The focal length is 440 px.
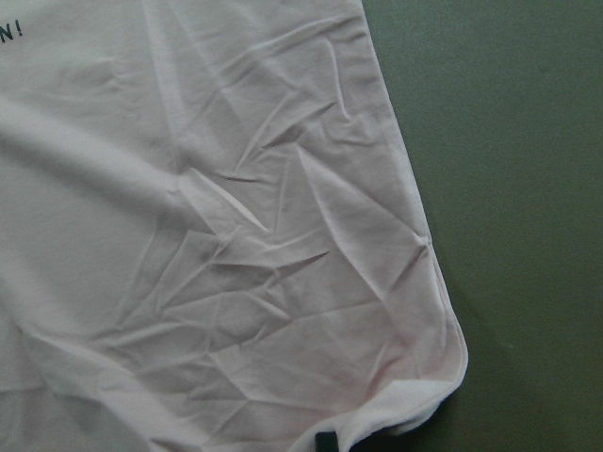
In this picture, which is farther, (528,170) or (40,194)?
(40,194)

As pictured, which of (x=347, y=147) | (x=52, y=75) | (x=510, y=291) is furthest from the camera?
(x=52, y=75)

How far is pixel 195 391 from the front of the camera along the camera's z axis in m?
0.200

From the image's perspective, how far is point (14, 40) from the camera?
0.796 ft

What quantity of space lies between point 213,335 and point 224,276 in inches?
1.10

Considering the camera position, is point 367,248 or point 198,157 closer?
point 367,248

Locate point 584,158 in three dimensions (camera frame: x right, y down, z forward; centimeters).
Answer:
(12.5, -2.9, 19.2)

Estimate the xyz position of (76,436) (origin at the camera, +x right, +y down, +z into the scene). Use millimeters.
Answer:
(-106, 100, 204)

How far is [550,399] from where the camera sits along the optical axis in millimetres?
179

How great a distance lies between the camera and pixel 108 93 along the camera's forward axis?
23.2 centimetres

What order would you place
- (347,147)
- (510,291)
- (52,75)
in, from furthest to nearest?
(52,75) > (347,147) > (510,291)

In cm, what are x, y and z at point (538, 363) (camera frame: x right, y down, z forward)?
(9.9, 5.8, 18.2)

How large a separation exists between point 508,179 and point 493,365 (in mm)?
82

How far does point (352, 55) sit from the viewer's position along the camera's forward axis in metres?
0.216

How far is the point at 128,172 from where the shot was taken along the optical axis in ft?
0.731

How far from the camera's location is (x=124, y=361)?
207 mm

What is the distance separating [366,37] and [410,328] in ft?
0.466

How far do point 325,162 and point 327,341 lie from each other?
3.28 inches

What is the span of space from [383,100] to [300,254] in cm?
8.5

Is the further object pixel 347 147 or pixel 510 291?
pixel 347 147

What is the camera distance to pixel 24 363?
0.213 m

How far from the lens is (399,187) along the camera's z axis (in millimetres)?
201

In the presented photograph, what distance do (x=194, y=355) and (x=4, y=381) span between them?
0.322ft
